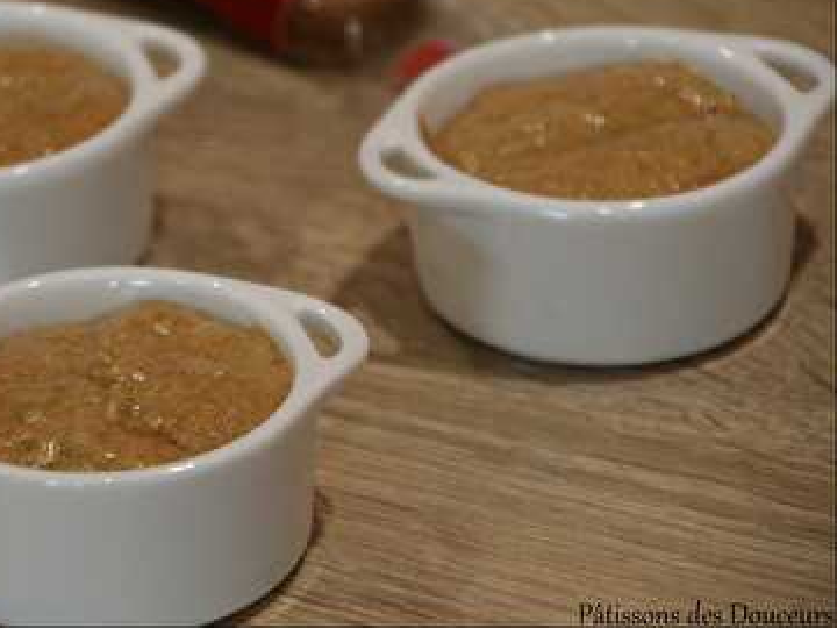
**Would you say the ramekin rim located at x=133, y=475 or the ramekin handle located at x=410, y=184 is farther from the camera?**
ramekin handle

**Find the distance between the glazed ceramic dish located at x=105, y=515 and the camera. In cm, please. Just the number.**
60.0

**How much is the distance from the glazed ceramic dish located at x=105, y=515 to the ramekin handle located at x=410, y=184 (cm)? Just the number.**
13.0

